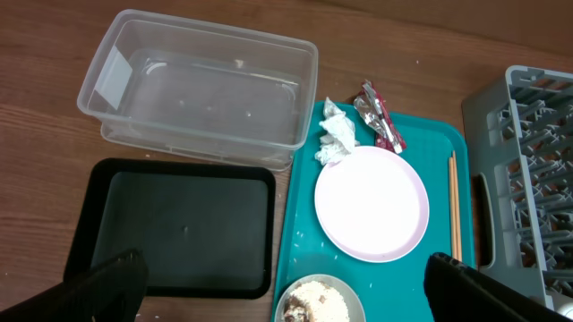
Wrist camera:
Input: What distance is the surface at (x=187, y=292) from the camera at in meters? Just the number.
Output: 0.411
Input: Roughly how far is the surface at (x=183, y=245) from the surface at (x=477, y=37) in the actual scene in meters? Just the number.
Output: 0.725
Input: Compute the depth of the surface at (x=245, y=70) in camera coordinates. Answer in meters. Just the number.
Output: 0.534
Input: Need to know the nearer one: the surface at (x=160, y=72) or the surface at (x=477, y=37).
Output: surface at (x=160, y=72)
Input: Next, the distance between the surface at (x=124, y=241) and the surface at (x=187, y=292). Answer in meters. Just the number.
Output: 0.121
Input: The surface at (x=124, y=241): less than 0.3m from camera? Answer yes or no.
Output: No.
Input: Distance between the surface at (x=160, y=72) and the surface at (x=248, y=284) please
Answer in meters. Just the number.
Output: 0.395
